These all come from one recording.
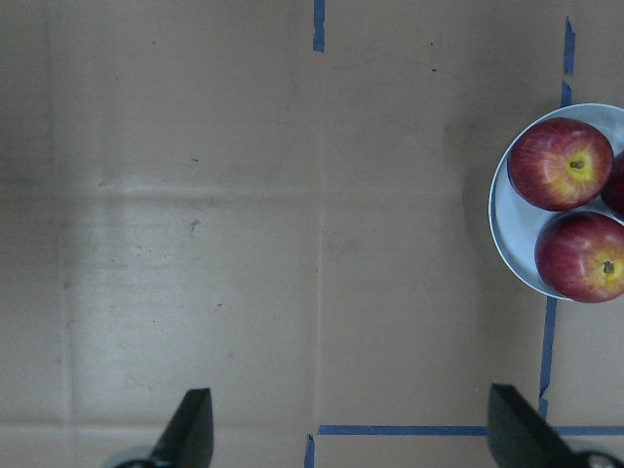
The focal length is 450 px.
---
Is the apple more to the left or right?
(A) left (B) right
(B)
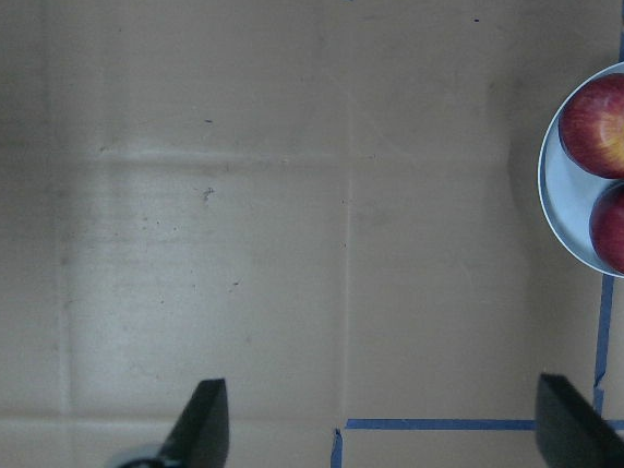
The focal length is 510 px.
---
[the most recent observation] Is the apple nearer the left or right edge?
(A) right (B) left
(A)
